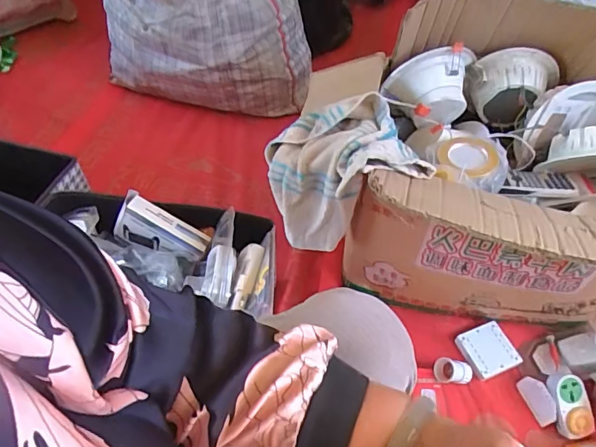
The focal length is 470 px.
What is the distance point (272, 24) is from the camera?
1.182 metres

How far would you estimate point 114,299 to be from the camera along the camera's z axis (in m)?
0.271

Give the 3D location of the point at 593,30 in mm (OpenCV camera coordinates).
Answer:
(468, -305, 748)

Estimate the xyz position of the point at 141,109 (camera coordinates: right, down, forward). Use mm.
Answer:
(-459, -335, 1380)

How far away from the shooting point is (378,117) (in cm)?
72.0

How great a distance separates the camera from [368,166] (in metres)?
0.612

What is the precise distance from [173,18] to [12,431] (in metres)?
1.077

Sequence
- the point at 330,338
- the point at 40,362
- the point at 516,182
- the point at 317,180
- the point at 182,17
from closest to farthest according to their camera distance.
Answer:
the point at 40,362 < the point at 330,338 < the point at 317,180 < the point at 516,182 < the point at 182,17

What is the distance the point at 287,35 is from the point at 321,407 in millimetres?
1095

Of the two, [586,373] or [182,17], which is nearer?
[586,373]

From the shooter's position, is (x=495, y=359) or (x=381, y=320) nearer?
(x=381, y=320)

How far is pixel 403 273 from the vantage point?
82.3 centimetres

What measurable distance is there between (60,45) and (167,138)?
2.315 ft

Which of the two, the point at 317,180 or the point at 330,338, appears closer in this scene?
the point at 330,338

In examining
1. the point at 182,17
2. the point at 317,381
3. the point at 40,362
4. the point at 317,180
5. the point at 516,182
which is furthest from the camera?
the point at 182,17

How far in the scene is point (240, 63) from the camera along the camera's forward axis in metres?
1.197

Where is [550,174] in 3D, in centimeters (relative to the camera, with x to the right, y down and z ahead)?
(43.6, -8.5, 81.5)

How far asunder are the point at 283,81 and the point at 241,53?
0.485 ft

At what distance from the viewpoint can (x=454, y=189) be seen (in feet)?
2.091

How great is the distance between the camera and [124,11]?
1.226 metres

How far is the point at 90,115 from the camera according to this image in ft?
4.526

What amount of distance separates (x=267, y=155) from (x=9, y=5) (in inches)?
52.52

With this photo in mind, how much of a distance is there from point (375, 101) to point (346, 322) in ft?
1.409
